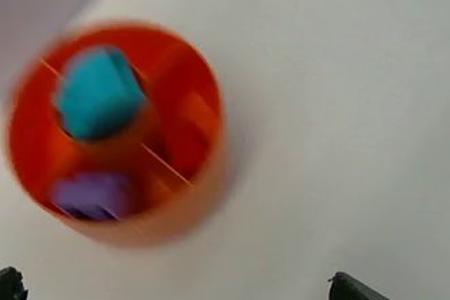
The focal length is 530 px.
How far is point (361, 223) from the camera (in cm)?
39.5
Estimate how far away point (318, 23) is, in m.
0.445
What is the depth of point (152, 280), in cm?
39.3
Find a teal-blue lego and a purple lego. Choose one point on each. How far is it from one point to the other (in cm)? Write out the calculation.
Teal-blue lego: at (96, 93), depth ≈ 29.7 cm
Purple lego: at (88, 195), depth ≈ 32.5 cm
Gap in the image plane ≈ 5.7 cm
Depth gap = 32.5 − 29.7 = 2.8 cm
Straight-line distance = √(gap in the image plane² + depth gap²) = √(5.7² + 2.8²) = 6.4 cm
